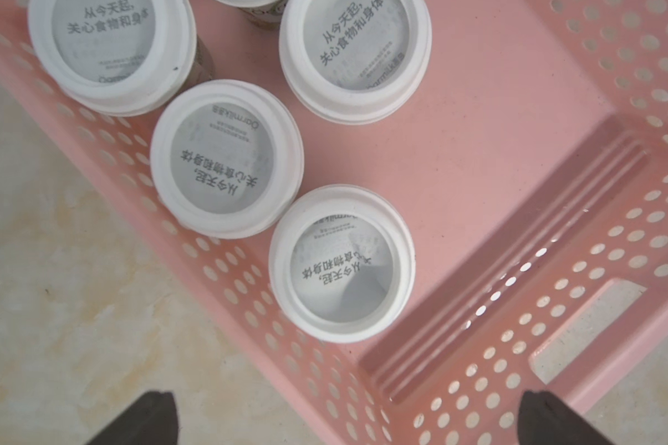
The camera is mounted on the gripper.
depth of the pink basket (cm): 24.0
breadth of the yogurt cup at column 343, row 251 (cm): 6.6
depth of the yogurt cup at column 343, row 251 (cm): 18.1
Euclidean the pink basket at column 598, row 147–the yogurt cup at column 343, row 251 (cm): 18.4
